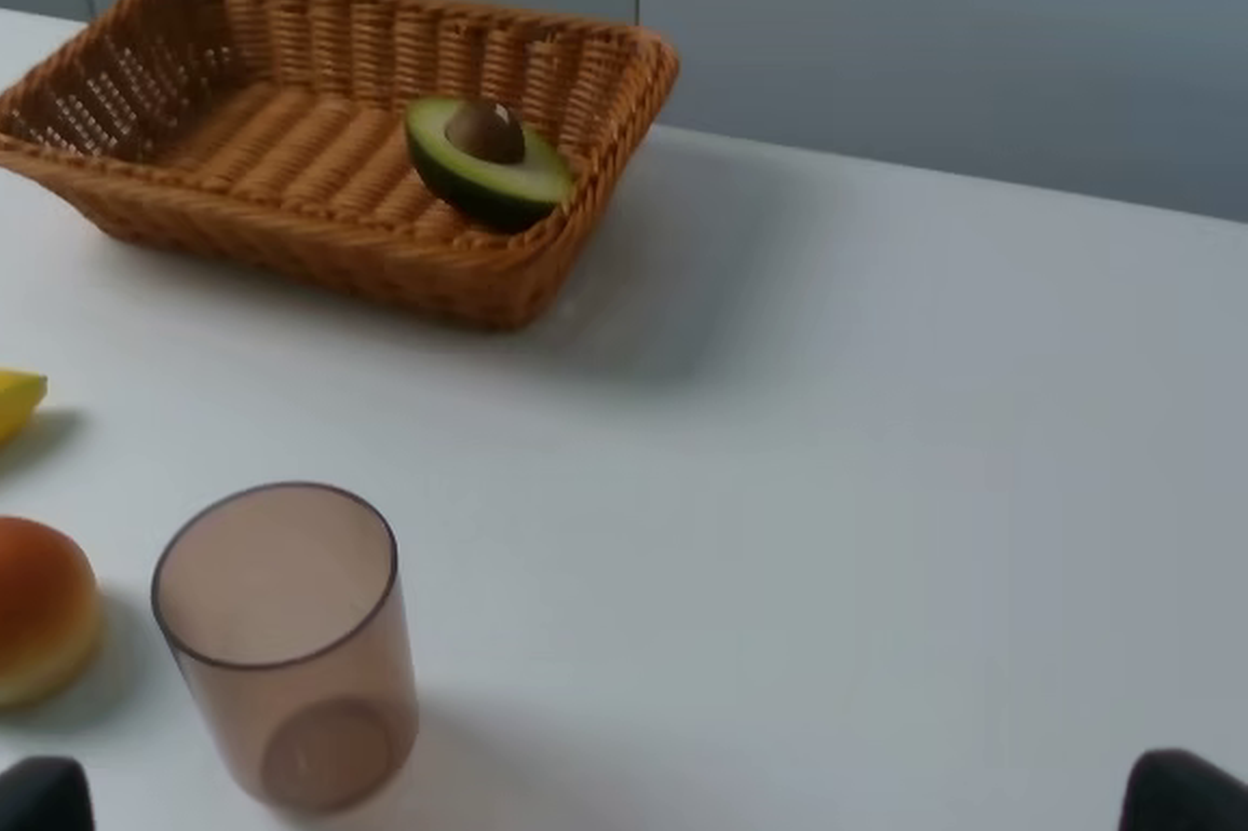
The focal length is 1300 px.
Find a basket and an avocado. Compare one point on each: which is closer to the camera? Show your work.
Basket: at (219, 121), depth ≈ 69.2 cm
Avocado: at (486, 165), depth ≈ 58.9 cm
Comparison: 58.9 < 69.2
Closer: avocado
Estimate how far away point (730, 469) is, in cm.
52.2
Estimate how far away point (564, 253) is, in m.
0.542
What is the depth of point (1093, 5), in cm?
68.0
